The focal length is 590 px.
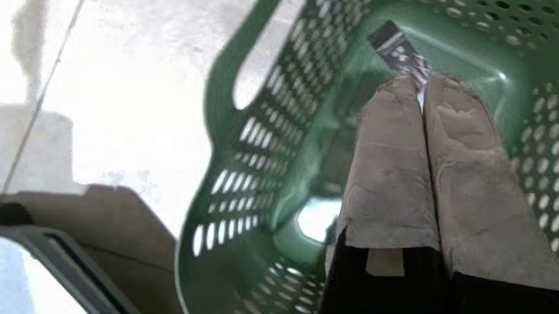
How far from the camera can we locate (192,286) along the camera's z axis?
1.257 ft

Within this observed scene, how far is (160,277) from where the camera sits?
2.226ft

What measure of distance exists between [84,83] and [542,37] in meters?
0.503

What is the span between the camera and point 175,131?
0.684 metres

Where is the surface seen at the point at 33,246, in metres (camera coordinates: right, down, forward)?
(-0.172, 0.062, 0.455)

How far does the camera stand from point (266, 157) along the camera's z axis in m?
0.523

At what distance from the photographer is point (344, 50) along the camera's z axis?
2.077 ft

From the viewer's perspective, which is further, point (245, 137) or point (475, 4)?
point (475, 4)

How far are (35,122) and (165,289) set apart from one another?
233mm

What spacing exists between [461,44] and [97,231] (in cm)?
45.8

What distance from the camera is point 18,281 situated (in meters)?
0.460

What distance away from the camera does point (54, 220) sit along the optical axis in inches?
27.18

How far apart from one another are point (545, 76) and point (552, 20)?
0.084 m

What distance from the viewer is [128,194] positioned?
0.683 m

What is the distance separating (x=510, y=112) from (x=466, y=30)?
0.359 feet

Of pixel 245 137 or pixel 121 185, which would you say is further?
pixel 121 185

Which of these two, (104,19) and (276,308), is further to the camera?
(104,19)

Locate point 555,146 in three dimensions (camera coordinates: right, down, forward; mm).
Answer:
(270, -10, 544)

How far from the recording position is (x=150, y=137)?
0.685 m

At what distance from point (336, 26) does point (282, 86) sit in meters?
0.115

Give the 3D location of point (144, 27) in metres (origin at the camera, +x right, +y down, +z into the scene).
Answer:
(-0.150, -0.150, 0.692)
